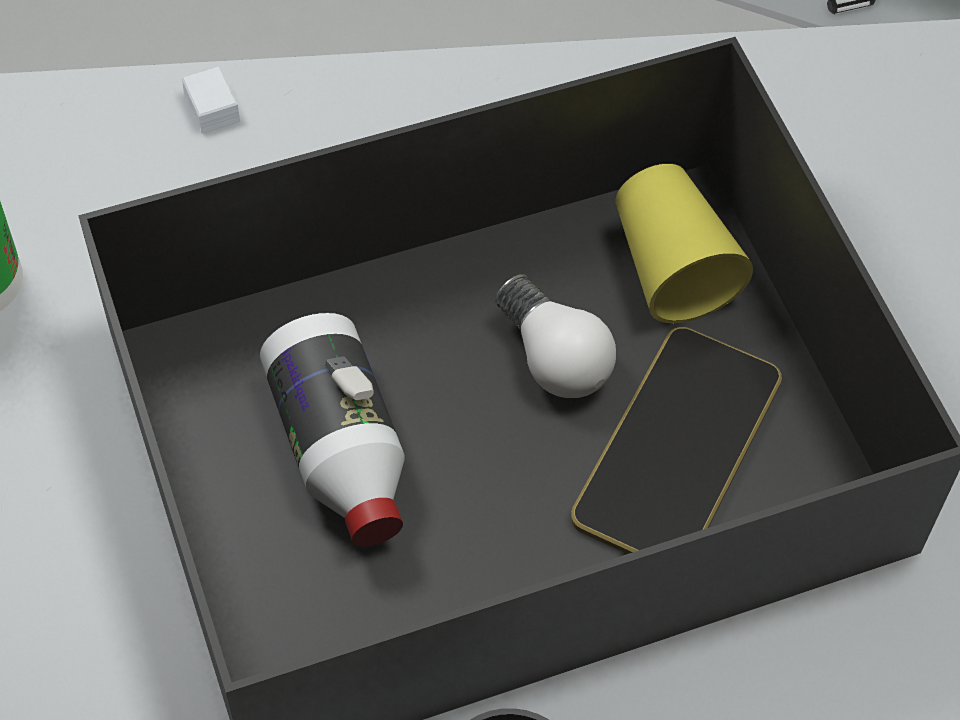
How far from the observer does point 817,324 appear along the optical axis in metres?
1.15

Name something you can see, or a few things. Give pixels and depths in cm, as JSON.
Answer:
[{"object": "cup", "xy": [677, 242], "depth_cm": 113.6}, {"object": "phone", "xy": [676, 443], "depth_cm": 112.7}]

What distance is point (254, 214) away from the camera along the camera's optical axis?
112.3 centimetres

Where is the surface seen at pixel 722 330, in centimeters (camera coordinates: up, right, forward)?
(1.8, 14.8, 117.9)

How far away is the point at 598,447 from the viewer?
1.14 meters

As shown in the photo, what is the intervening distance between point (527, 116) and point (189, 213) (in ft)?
0.68

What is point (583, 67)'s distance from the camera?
4.240 feet

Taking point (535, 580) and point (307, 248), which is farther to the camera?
point (307, 248)

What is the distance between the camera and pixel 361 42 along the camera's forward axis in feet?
7.49

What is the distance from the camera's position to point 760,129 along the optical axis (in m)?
1.14

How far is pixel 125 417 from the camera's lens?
114.4cm

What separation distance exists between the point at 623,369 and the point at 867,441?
151 mm

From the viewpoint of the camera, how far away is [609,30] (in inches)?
90.45

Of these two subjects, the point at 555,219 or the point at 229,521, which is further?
the point at 555,219

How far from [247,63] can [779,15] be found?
115.5 centimetres

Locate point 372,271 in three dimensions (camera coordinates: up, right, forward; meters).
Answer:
(0.055, -0.067, 1.199)

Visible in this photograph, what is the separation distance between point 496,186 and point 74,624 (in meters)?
0.36
